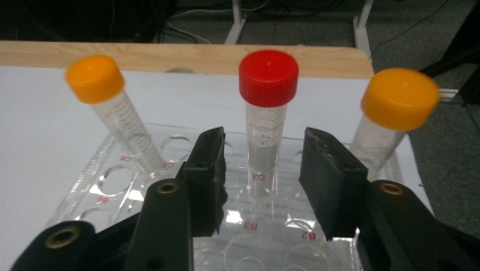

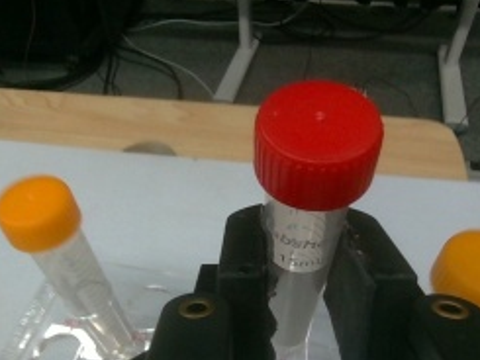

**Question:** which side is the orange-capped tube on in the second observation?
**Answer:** Left

